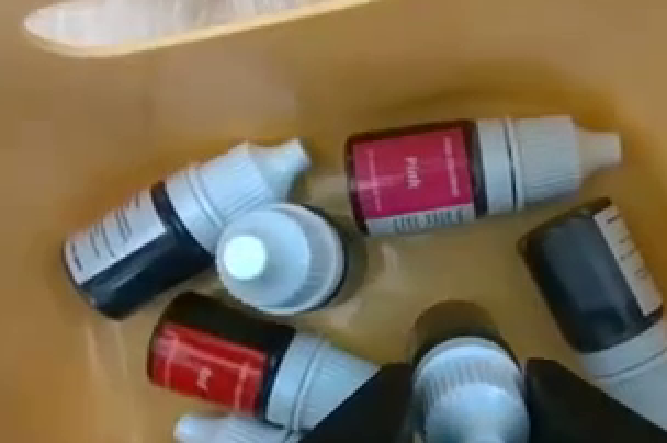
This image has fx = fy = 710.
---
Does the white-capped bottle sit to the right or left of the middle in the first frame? Left
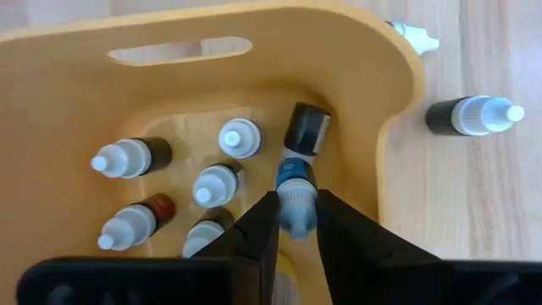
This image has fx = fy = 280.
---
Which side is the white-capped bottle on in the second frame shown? Left
